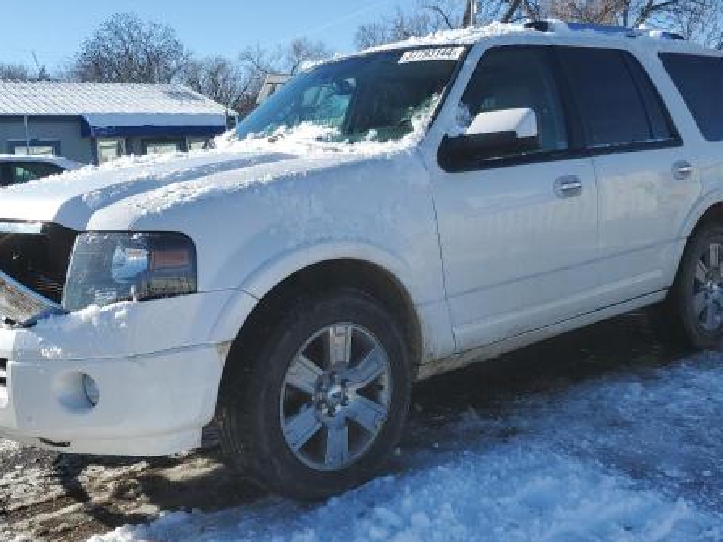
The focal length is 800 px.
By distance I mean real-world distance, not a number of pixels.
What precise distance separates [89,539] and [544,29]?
135 inches

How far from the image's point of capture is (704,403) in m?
4.28

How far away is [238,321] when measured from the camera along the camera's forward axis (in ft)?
9.35

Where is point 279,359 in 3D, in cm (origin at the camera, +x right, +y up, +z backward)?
(-30, -33, -295)

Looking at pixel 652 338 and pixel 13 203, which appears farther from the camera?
pixel 652 338

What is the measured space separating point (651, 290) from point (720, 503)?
1917 mm

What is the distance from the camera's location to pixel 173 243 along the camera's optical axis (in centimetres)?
277

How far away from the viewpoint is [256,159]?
350 centimetres

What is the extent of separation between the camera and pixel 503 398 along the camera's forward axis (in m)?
4.46

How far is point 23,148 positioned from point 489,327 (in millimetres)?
23497

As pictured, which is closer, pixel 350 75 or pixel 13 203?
pixel 13 203

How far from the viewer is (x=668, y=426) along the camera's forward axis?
3.95m

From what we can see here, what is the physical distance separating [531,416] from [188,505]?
6.00 ft

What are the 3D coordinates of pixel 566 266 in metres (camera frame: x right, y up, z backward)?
(1.05, 0.02, -4.13)

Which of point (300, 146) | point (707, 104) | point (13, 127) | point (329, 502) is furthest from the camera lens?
point (13, 127)

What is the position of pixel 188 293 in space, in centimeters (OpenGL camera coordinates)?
(-60, -8, -277)

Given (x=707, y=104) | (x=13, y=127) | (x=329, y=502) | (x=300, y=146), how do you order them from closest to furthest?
(x=329, y=502) < (x=300, y=146) < (x=707, y=104) < (x=13, y=127)

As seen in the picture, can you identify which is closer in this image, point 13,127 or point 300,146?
point 300,146

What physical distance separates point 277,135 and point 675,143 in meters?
2.42

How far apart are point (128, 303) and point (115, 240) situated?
24 cm

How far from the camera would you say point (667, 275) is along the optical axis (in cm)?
490

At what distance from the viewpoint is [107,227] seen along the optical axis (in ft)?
9.21

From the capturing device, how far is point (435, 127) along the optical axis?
3625 mm
